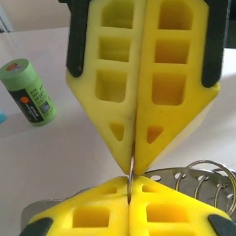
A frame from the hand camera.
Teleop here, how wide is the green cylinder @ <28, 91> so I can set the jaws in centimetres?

4.8 cm

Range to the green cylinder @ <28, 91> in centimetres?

Approximately 37.1 cm.

